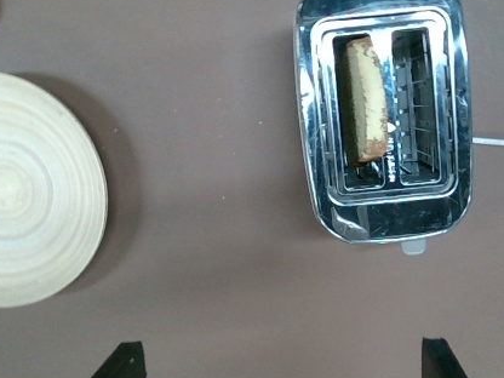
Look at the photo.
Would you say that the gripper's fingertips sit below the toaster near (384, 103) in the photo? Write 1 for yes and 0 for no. 1.
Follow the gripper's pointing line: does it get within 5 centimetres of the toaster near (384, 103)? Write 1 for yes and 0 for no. 0
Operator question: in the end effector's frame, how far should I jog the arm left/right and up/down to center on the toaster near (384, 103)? Shift 0.069 metres to the right and 0.094 metres up.
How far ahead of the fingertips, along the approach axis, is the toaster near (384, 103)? Something like 0.231 metres.
